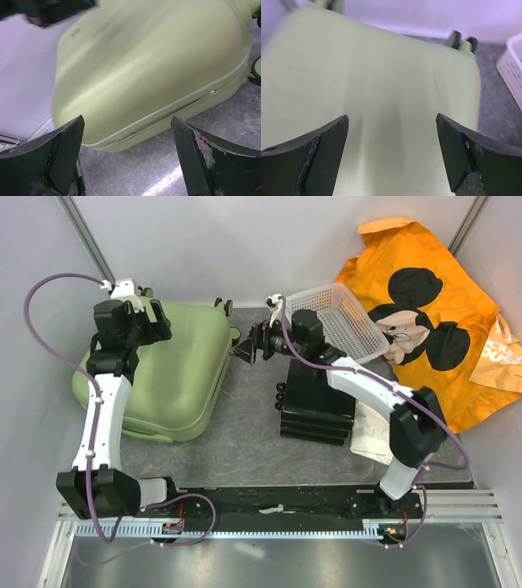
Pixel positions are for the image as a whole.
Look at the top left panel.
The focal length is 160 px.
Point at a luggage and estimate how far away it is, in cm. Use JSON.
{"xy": [155, 61], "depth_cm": 22.7}
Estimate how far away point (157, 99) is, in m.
0.257
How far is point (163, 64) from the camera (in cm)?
22.7
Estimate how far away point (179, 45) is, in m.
0.219
